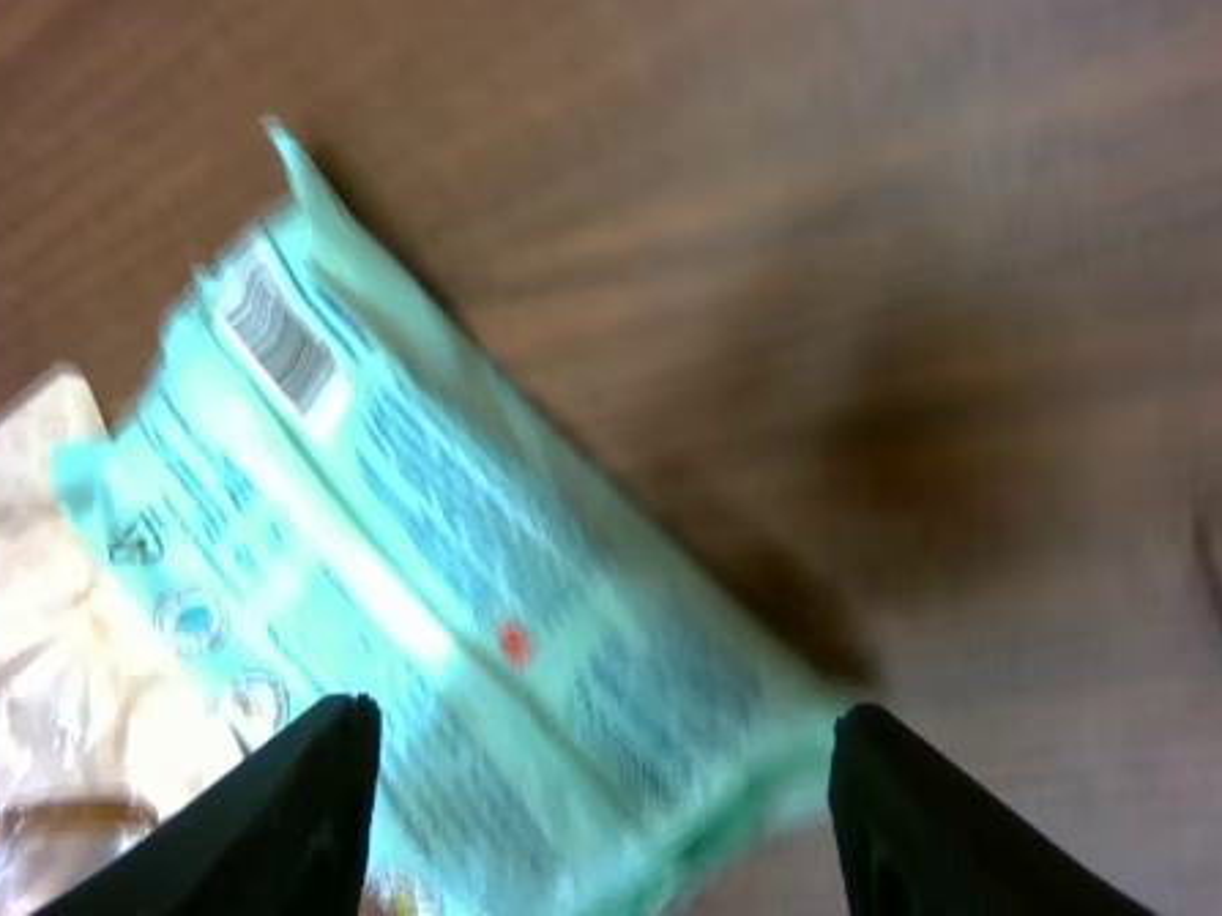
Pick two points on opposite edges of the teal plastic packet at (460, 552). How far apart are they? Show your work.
Real span ≈ 6.1 cm
Opposite edges: (294, 715), (570, 446)
Span in the image = √((570 − 294)² + (715 − 446)²) = 385 px
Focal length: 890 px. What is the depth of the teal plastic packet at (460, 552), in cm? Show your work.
Distance = focal length × real span ÷ span in the image = 890 × 6.1 ÷ 385 = 14.1 cm
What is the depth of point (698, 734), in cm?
12.3
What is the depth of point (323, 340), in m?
0.132
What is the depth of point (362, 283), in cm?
13.6
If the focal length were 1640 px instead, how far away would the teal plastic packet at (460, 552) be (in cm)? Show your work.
Distance = focal length × real span ÷ span in the image = 1640 × 6.1 ÷ 385 = 26.0 cm
